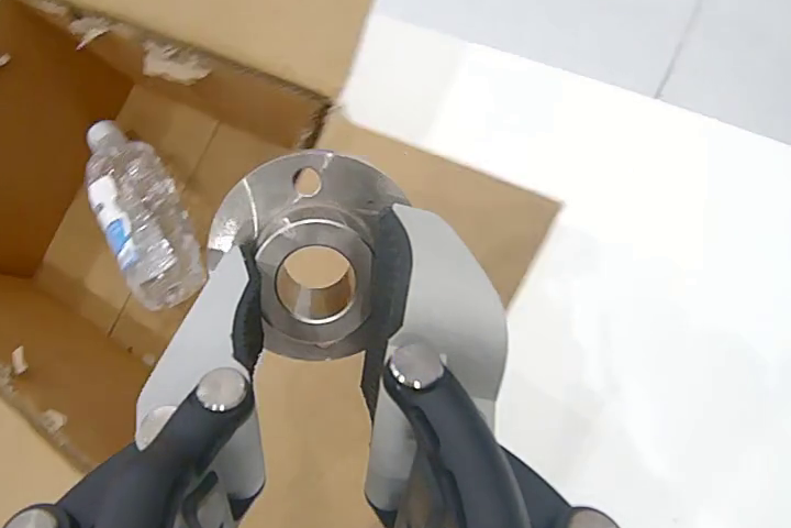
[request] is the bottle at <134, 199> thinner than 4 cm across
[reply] nope
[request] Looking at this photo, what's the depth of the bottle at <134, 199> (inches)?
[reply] approx. 17.4 in
